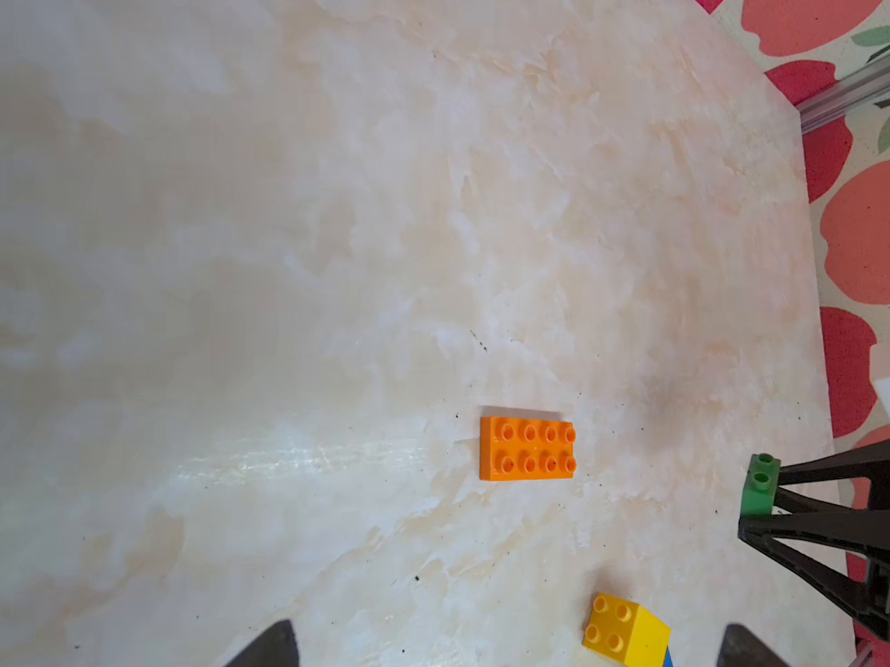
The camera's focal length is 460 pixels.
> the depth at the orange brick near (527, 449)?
0.257 m
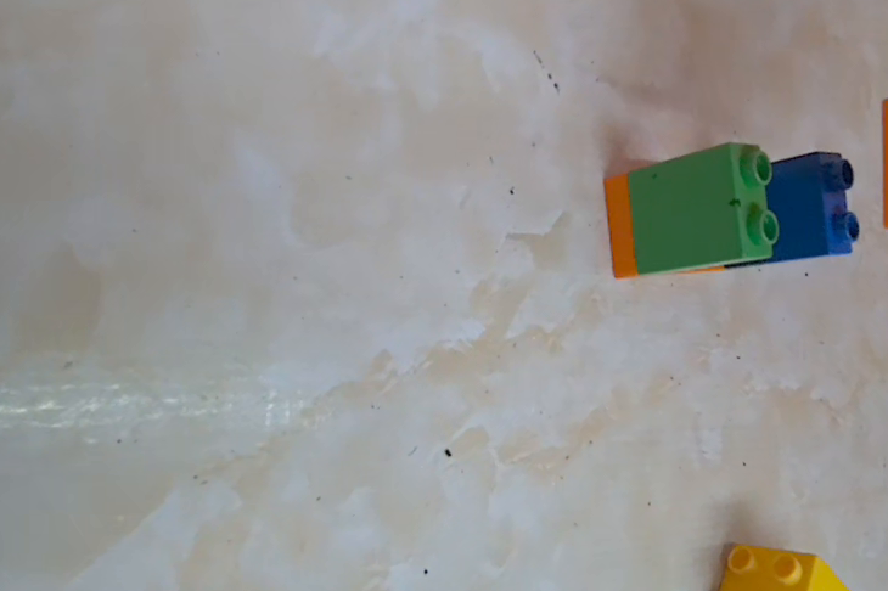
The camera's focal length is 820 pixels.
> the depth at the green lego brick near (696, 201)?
0.241 m
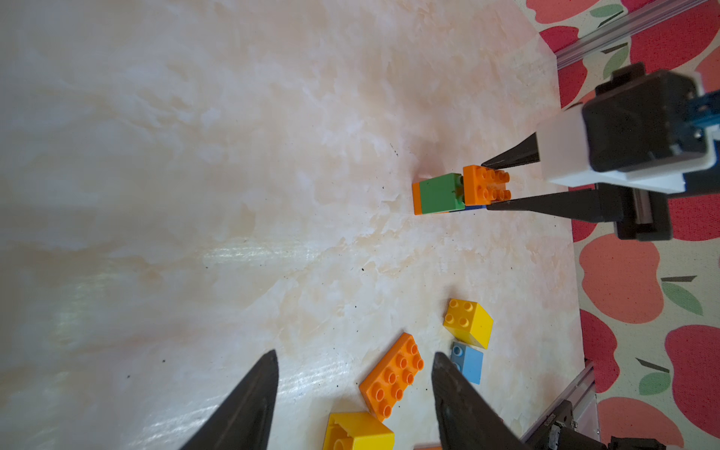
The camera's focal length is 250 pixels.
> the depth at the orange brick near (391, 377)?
0.212 m
